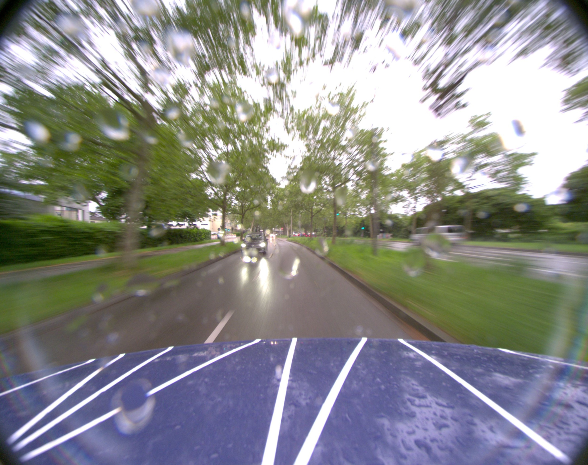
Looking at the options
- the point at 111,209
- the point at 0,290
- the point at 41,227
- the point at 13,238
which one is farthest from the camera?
the point at 111,209

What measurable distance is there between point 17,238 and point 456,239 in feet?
94.5

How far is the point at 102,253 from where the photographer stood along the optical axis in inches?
673

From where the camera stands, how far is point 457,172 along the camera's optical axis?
22.8 meters

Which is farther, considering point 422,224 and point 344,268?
point 422,224

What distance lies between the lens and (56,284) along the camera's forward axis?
6.60 m

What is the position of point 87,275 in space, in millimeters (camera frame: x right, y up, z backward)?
(-7930, -1570, -7889)

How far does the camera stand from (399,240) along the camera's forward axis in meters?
29.6

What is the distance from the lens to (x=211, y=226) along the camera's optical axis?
7814 centimetres

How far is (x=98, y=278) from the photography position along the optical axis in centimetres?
699

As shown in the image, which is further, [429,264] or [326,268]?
[326,268]

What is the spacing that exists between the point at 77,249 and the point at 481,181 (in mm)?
34437

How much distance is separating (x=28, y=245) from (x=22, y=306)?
12.3m

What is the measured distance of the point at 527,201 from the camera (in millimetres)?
22082

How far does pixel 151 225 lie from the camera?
2292cm

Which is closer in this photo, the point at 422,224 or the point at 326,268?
the point at 326,268

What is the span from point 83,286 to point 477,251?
67.3 ft

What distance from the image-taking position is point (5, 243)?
11.1 metres

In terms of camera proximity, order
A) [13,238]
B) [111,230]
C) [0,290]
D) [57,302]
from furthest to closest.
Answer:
1. [111,230]
2. [13,238]
3. [0,290]
4. [57,302]

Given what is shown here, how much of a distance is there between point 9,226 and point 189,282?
1322 centimetres

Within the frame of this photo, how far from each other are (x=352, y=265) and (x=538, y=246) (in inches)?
562

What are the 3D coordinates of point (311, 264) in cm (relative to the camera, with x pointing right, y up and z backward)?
(79, -140, -980)

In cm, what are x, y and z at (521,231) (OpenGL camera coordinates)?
(2971, 50, -2708)
